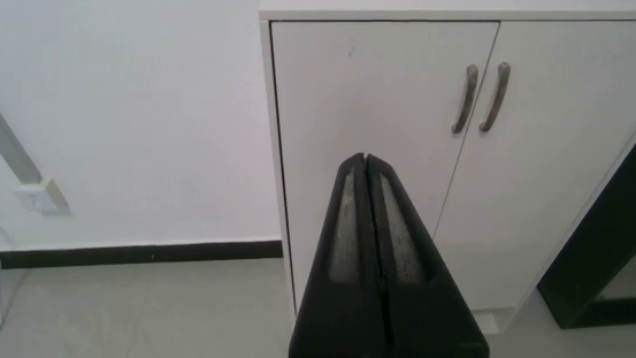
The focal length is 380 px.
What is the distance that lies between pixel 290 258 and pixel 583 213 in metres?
0.52

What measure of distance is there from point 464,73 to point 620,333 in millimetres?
1011

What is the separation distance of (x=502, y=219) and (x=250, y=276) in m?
0.71

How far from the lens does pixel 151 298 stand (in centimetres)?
104.7

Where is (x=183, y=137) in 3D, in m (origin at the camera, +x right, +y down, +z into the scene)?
(-0.297, -0.092, 0.850)

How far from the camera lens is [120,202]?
0.97m

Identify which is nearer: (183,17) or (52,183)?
(183,17)

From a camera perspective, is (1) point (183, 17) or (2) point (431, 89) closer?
(2) point (431, 89)

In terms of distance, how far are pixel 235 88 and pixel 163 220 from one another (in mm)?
455

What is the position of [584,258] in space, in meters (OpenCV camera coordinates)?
(0.634, 0.189, 0.864)

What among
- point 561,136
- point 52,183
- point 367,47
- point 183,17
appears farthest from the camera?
point 52,183

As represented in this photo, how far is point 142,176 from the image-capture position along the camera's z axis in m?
0.92

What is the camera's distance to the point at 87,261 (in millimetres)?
1104

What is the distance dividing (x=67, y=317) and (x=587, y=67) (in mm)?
1251

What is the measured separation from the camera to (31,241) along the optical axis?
105.6 centimetres

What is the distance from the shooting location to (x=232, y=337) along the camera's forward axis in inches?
38.30

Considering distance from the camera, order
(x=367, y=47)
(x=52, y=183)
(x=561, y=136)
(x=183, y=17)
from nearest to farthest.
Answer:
1. (x=367, y=47)
2. (x=561, y=136)
3. (x=183, y=17)
4. (x=52, y=183)

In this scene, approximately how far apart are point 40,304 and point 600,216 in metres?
1.42

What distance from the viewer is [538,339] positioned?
3.208 ft

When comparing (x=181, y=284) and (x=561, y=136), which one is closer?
(x=561, y=136)

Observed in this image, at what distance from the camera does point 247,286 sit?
3.519 feet

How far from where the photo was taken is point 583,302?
86.9 centimetres

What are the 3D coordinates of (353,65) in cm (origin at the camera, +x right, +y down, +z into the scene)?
(4.1, -13.2, 43.9)
